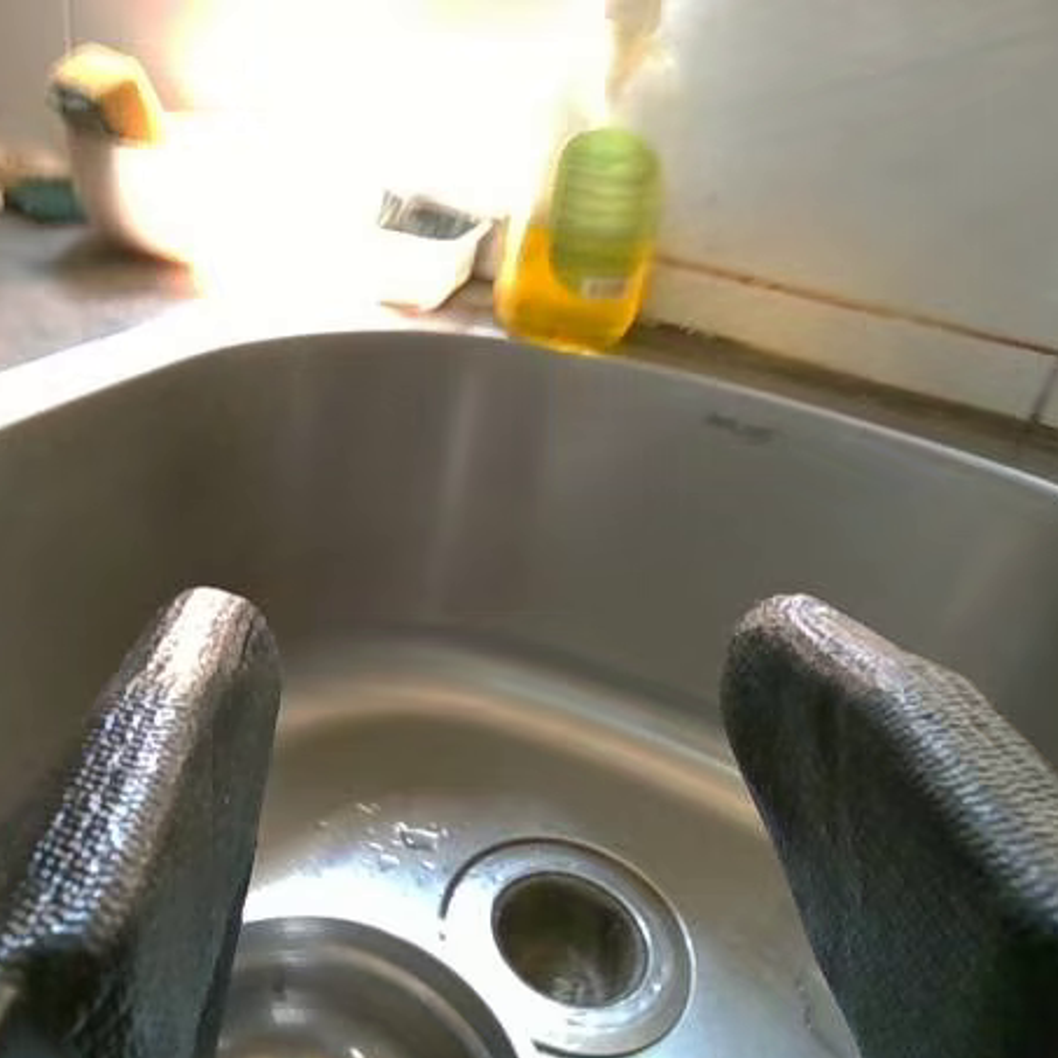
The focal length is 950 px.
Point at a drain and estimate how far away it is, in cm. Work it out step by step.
Position in the image: (571, 935)
Edges: (493, 851), (659, 1037)
Size in pixels = √((659 − 493)² + (1037 − 851)²) = 249 px
True size ≈ 10.2 cm
Depth = focal length × true size / size in pixels = 950 × 10.2 / 249 = 38.9 cm
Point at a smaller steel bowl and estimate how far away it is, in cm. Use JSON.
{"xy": [349, 1026], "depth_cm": 33.6}
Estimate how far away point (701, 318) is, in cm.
45.9
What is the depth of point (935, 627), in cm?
39.7
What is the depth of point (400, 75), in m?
0.478
